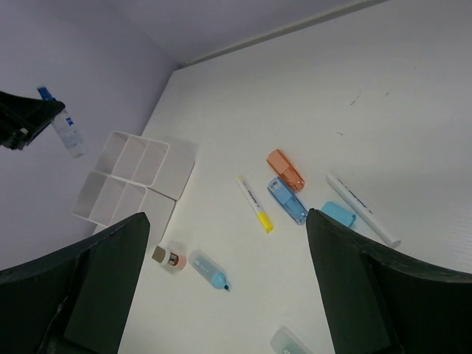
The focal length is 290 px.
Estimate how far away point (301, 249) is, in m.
0.367
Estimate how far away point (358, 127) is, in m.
0.388
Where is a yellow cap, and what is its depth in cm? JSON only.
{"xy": [262, 217], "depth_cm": 42.1}
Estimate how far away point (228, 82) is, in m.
0.666
